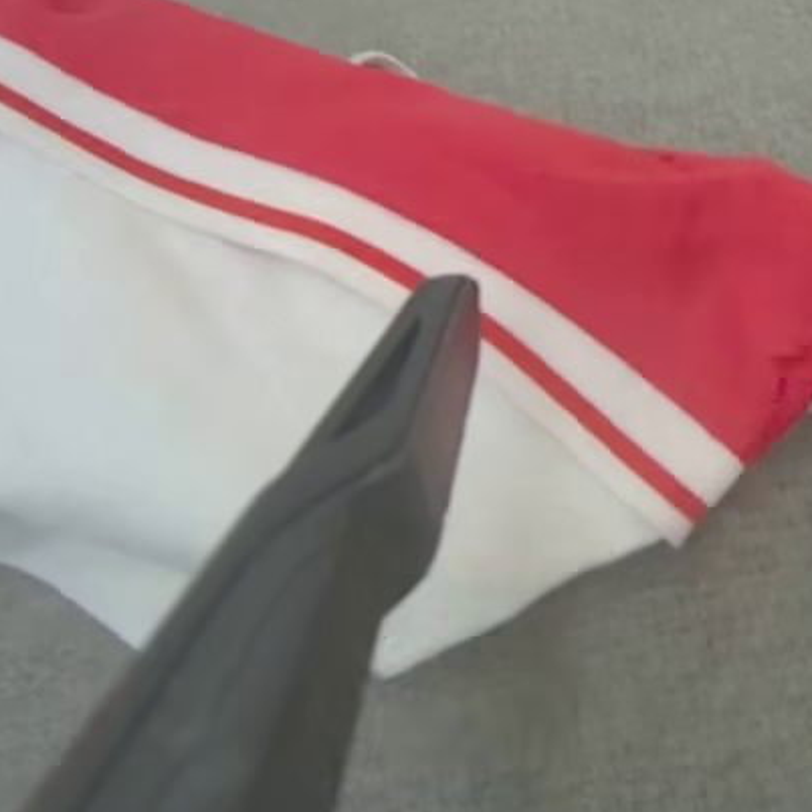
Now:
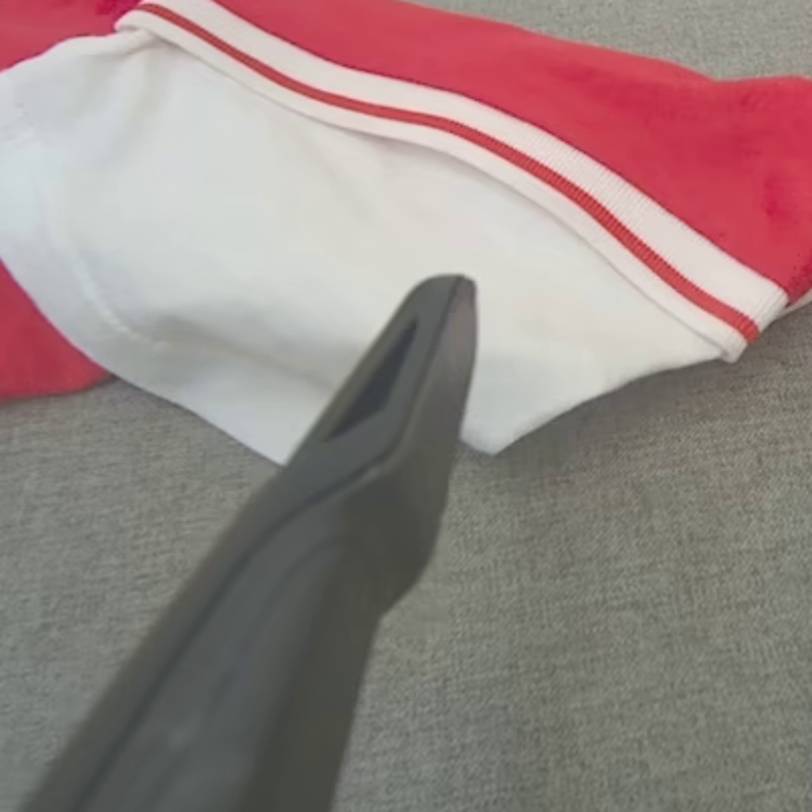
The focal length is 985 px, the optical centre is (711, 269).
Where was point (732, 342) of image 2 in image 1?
[676, 524]
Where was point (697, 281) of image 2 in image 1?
[640, 441]
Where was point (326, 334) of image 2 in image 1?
[181, 518]
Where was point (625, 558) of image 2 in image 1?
[552, 776]
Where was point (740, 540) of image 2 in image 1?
[687, 750]
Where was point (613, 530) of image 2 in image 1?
[538, 737]
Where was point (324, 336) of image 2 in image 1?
[178, 521]
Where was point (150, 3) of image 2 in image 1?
out of view
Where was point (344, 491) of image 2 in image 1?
on the gripper
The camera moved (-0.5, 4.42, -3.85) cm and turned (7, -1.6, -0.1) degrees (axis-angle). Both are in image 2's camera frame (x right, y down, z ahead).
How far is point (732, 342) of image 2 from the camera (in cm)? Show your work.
Same point in image 1: (676, 524)
Lens distortion: small
Without the rotation = (676, 524) rotated by (-7, 1.6, 0.1) degrees = (702, 657)
Disparity in y = 657 - 342 = 315 px
Pixels from centre = 657 - 269 = 388 px
Depth = (focal length · move down - pixels from centre · move ahead) / disparity = (985 · 4.42 - 388 · (-3.85)) / 315 = (4353.7 - (-1493.8)) / 315 = 5847.5 / 315 = 18.6 cm
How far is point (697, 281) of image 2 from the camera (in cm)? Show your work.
Same point in image 1: (640, 441)
Lens distortion: small
Without the rotation = (640, 441) rotated by (-7, 1.6, 0.1) degrees = (666, 568)
Disparity in y = 568 - 281 = 287 px
Pixels from centre = 568 - 269 = 299 px
Depth = (focal length · move down - pixels from centre · move ahead) / disparity = (985 · 4.42 - 299 · (-3.85)) / 287 = (4353.7 - (-1151.15)) / 287 = 5504.85 / 287 = 19.2 cm
